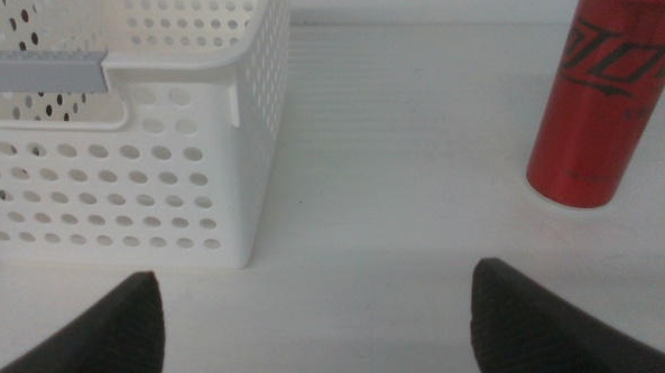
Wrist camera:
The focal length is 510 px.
| forward distance from the gripper tips along the gripper's pointing direction to the can located at (598, 94) (cm) | 17.1 |
| sideways offset of the can located at (598, 94) from fingertips (cm; count right as positive) | 15.5 |
| the can located at (598, 94) vertical alignment error from the tool axis, hand camera (cm; use signs: + is up) | 0.7 |
